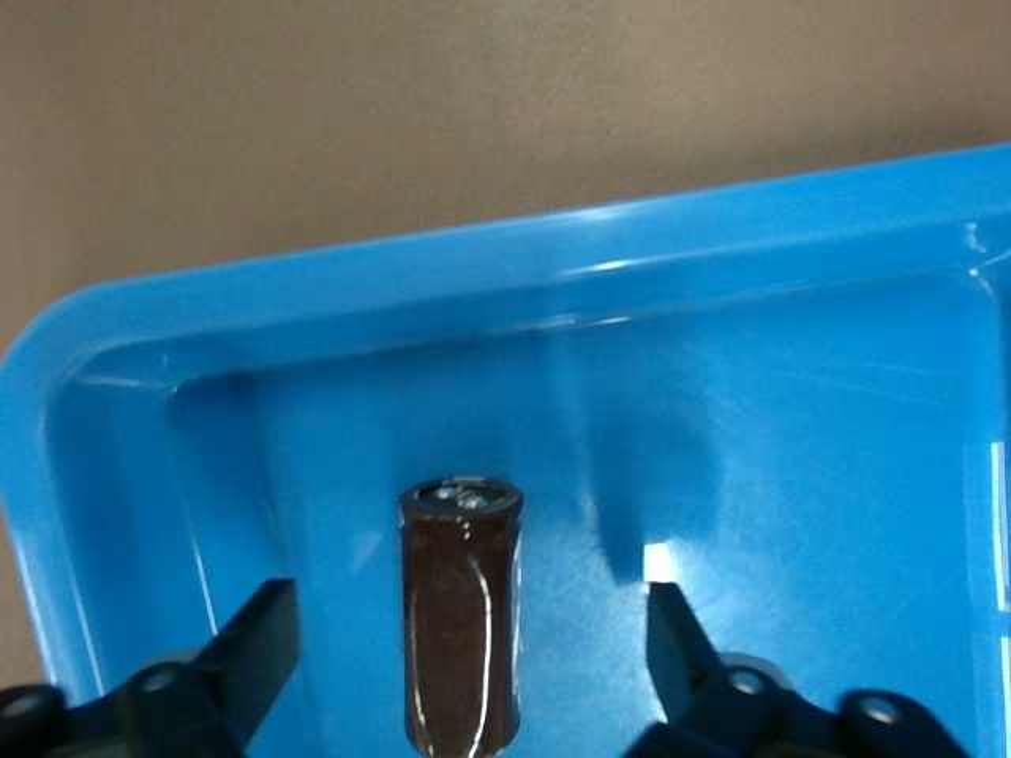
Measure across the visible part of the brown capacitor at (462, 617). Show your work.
Physical size ≈ 2.7 cm
Opposite edges: (403, 617), (517, 617)
Size in pixels = 517 - 403 = 114 px
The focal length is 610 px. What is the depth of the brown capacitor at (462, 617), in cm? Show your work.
Distance from the camera = focal length × physical size / size in pixels = 610 × 2.7 / 114 = 14.4 cm
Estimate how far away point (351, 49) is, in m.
0.151
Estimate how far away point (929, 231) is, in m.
0.126
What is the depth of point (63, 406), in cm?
13.6
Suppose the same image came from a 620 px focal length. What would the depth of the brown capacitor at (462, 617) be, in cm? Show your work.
Distance from the camera = focal length × physical size / size in pixels = 620 × 2.7 / 114 = 14.7 cm
